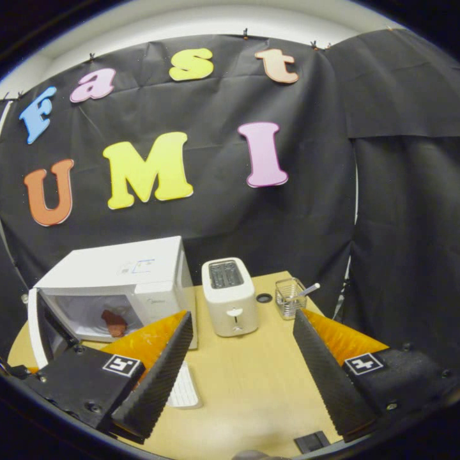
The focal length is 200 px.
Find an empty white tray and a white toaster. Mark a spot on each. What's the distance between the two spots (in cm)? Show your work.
Empty white tray: at (184, 386), depth ≈ 31.5 cm
White toaster: at (230, 298), depth ≈ 44.8 cm
Offset in the image plane ≈ 23.3 cm
Depth offset = 44.8 - 31.5 = 13.3 cm
Distance = √(offset in the image plane² + depth offset²) = √(23.3² + 13.3²) = 26.8 cm
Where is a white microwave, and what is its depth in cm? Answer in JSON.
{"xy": [124, 271], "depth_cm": 41.7}
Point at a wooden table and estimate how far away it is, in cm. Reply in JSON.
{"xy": [259, 377], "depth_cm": 34.8}
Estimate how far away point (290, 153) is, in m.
0.771
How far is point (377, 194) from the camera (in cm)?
70.1
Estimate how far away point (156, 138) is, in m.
0.685
